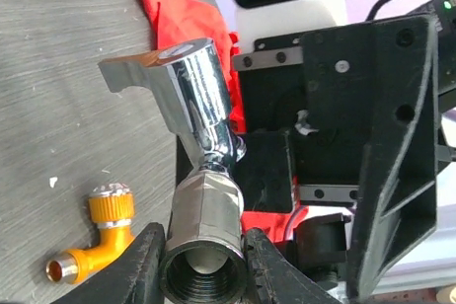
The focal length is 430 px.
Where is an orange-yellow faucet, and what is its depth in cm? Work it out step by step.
Pixel: (74, 263)
Endpoints: (71, 283), (128, 187)
Size in the image = √((128 − 71)² + (283 − 187)²) = 112 px
Real size ≈ 9.2 cm
Distance from the camera = focal length × real size ÷ size in the image = 430 × 9.2 ÷ 112 = 35.3 cm
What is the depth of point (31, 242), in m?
0.32
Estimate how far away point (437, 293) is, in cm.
82.1
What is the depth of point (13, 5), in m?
0.36
